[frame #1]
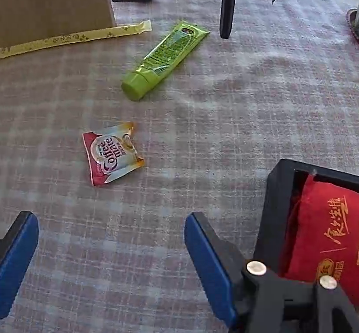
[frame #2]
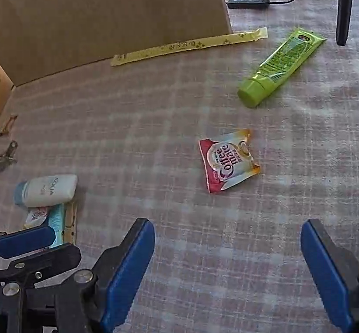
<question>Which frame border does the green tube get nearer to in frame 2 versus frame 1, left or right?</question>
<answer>Right</answer>
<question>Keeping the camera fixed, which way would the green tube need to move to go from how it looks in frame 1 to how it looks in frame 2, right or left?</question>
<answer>Right</answer>
